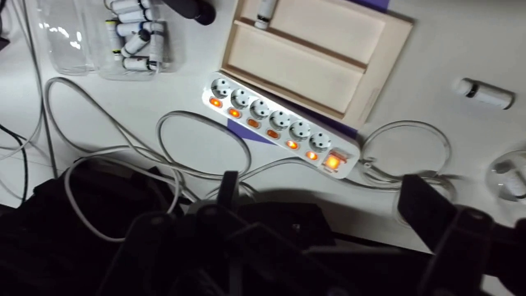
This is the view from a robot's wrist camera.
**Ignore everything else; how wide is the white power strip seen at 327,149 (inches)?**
Somewhere near 3.0 inches.

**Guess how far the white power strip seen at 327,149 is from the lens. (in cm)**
That's 55.2 centimeters.

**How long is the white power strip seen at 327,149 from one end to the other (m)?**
0.313 meters or so.

